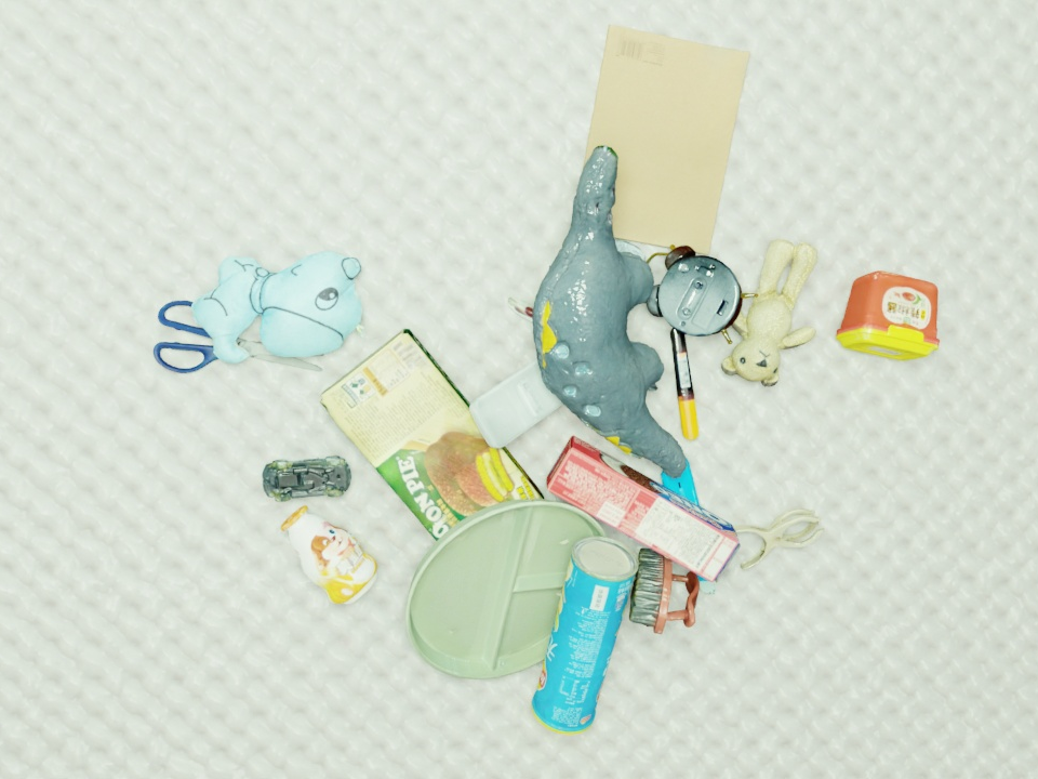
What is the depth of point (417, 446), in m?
0.99
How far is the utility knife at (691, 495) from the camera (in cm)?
109.2
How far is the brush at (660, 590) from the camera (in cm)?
103.2
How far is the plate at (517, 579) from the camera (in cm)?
103.1
